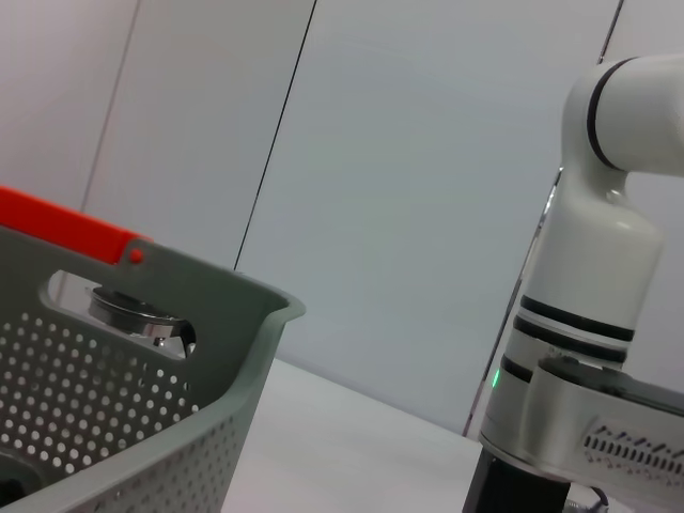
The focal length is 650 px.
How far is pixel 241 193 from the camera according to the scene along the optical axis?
934mm

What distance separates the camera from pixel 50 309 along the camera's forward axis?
0.418 m

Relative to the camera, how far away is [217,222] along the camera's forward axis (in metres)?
0.945

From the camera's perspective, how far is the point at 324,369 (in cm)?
90.6

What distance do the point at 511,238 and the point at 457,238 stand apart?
0.067m

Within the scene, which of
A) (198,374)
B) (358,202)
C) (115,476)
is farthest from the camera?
(358,202)

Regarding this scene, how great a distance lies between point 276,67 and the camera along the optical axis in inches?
35.78

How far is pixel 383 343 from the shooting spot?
34.58 inches

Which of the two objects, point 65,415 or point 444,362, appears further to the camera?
point 444,362

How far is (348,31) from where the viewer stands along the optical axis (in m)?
0.894

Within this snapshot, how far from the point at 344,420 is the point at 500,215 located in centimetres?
32.2

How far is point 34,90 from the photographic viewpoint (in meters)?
0.496

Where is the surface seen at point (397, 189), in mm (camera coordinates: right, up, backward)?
(83, 96, -873)

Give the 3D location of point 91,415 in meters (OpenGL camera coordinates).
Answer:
(-0.152, -0.096, -0.410)

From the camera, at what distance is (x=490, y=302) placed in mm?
831

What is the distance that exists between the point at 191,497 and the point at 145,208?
747mm

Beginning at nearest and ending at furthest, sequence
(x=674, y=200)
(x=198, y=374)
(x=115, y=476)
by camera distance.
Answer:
(x=115, y=476) < (x=198, y=374) < (x=674, y=200)

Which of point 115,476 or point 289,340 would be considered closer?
point 115,476

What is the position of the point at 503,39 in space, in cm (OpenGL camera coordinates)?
(21.3, 28.1, -82.9)

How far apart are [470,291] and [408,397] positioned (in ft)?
0.538

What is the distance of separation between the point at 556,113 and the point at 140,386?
616mm

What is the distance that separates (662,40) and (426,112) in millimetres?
284
